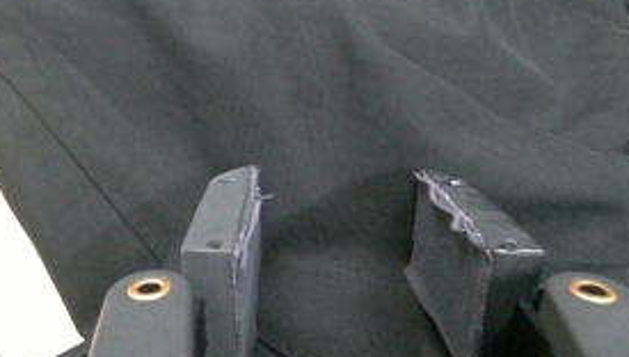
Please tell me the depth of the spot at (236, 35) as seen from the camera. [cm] Its depth is about 15.4cm.
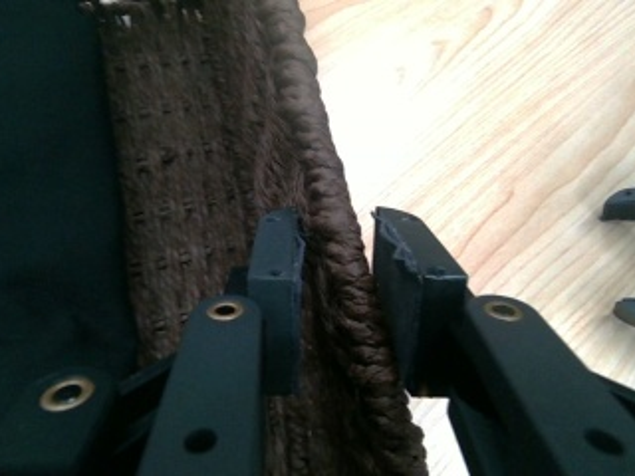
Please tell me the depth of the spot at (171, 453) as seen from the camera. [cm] Its depth is about 4.7cm.
